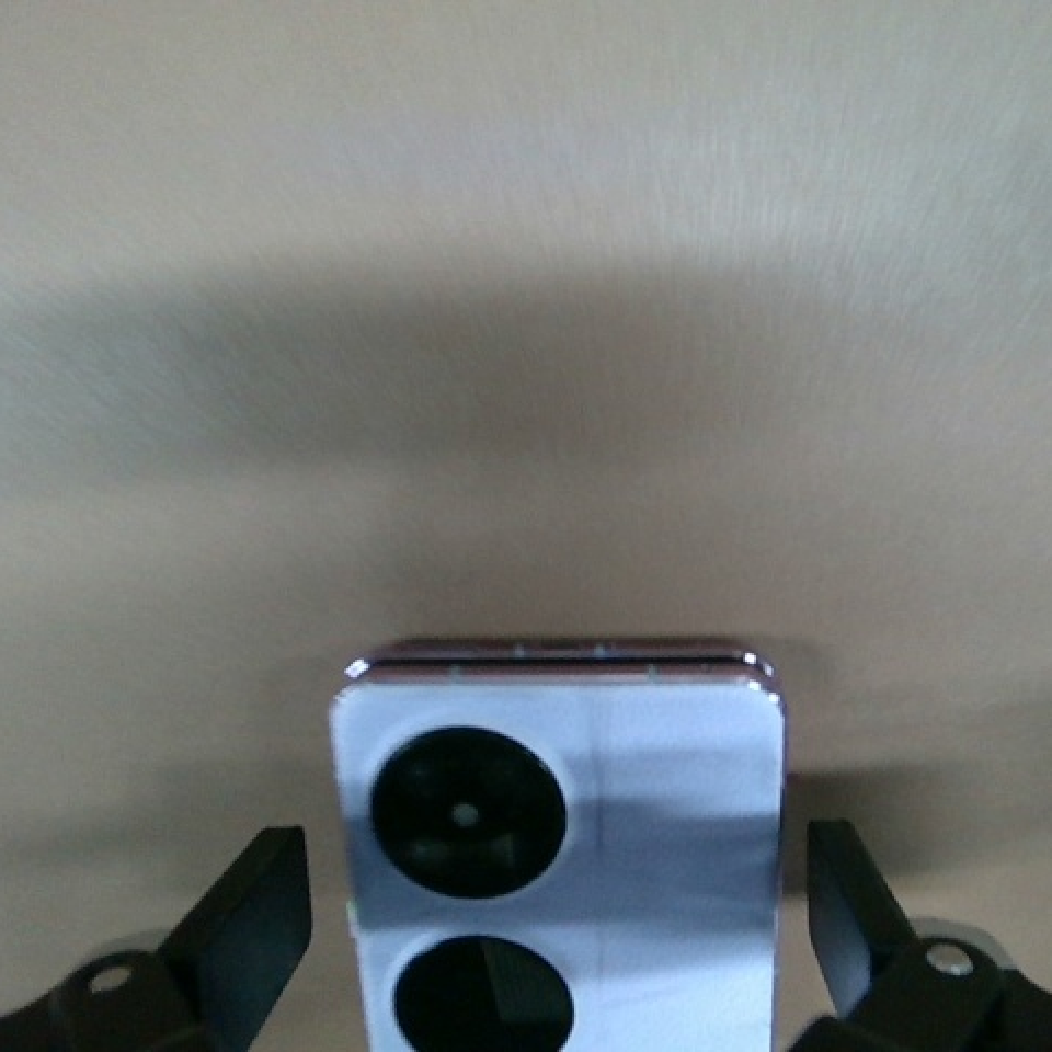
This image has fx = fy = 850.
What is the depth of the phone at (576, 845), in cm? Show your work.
Physical size: about 7.5 cm
Endpoints: (347, 845), (779, 845)
Size in pixels = 779 - 347 = 432 px
Distance = focal length * physical size / size in pixels = 850 * 7.5 / 432 = 14.8 cm
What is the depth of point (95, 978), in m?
0.102
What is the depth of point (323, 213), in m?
0.132
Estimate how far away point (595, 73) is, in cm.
12.6
